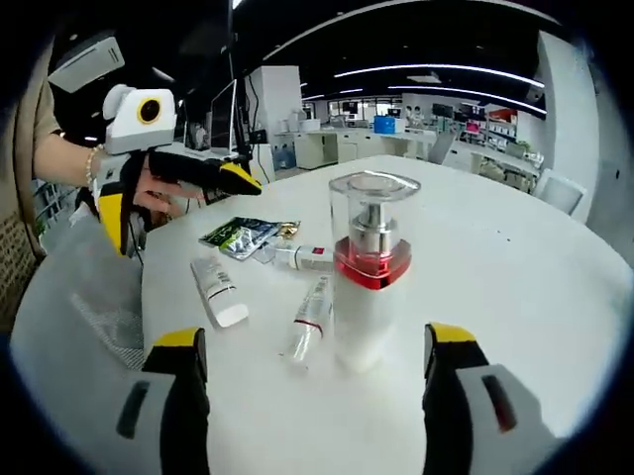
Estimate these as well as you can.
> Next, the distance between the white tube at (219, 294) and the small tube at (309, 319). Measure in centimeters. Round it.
11 cm
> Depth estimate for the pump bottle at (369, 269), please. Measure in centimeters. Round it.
10 cm
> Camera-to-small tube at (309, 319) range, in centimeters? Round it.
19 cm
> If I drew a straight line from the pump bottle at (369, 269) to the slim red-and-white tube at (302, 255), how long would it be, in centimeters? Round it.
19 cm
